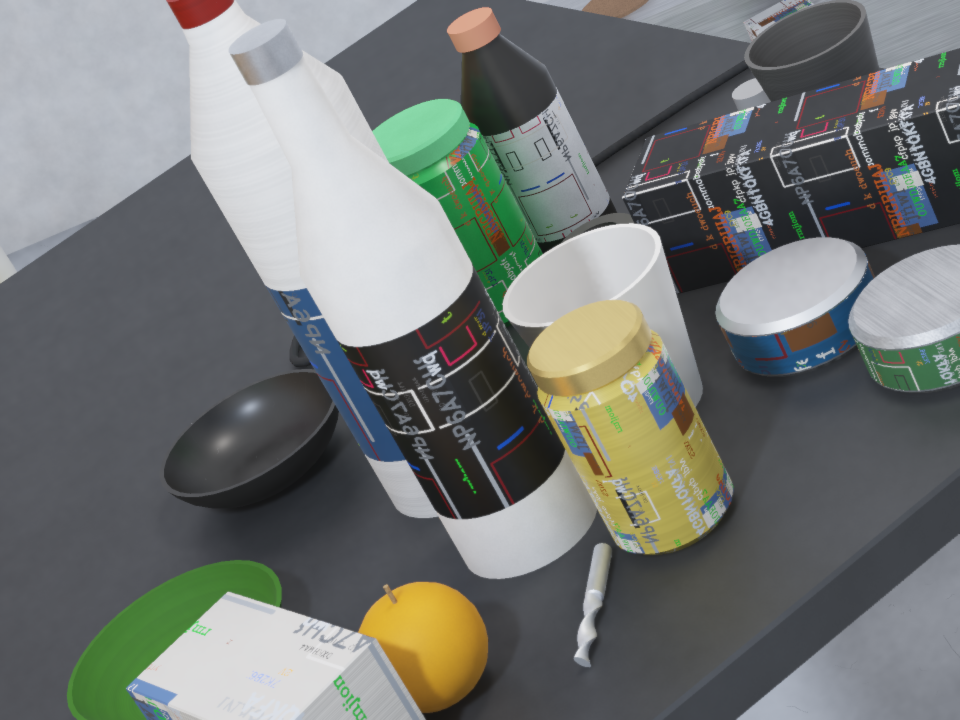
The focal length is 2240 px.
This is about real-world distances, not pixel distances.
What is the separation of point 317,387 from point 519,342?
126 millimetres

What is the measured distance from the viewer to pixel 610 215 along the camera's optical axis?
137.9cm

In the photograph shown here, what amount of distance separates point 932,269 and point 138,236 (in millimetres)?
818

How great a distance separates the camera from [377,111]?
5.784ft

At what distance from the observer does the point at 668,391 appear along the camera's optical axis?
105.3cm

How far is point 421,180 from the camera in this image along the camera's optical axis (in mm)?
1307

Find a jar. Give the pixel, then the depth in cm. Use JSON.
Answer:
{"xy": [630, 427], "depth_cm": 104.5}

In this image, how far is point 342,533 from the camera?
124.5cm

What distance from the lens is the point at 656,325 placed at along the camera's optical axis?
45.30 inches

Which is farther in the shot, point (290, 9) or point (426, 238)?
point (290, 9)

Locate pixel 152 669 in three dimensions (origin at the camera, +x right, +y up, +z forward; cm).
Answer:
(-15.6, -14.7, 106.2)

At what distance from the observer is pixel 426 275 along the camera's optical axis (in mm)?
1055

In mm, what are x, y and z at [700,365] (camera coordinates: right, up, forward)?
(120, -3, 1221)

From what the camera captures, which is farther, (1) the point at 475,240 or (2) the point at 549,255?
(1) the point at 475,240

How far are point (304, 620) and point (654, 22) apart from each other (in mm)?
1454

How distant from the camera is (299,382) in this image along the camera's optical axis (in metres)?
1.366

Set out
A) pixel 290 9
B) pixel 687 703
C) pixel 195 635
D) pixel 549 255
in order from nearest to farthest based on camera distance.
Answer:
pixel 687 703 < pixel 195 635 < pixel 549 255 < pixel 290 9

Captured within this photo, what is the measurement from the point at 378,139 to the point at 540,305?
0.193 metres

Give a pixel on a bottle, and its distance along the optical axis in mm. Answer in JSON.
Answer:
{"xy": [418, 328], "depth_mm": 1061}
